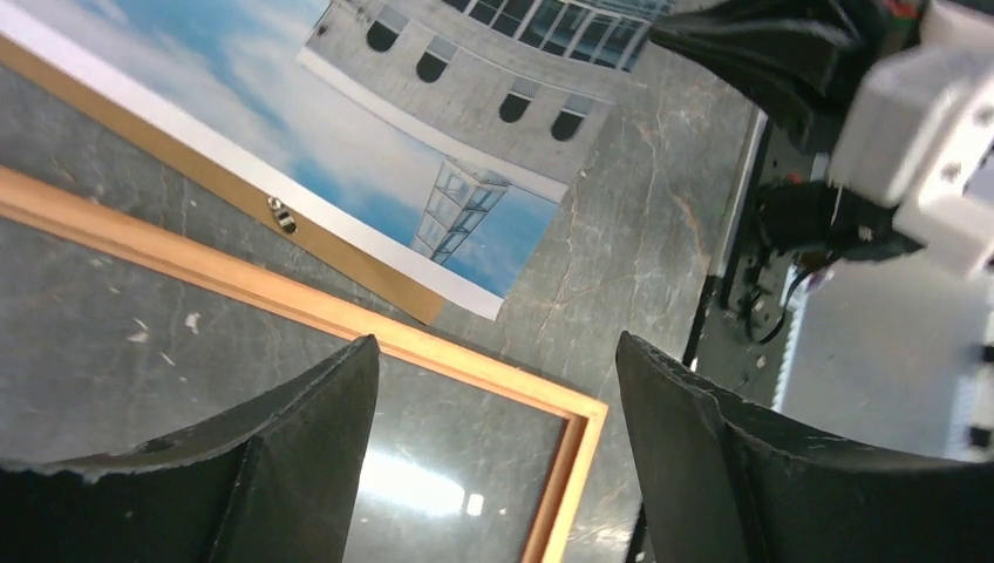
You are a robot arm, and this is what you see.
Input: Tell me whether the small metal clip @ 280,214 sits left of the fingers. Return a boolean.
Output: true
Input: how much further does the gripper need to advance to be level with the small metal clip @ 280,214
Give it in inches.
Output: 5.4 in
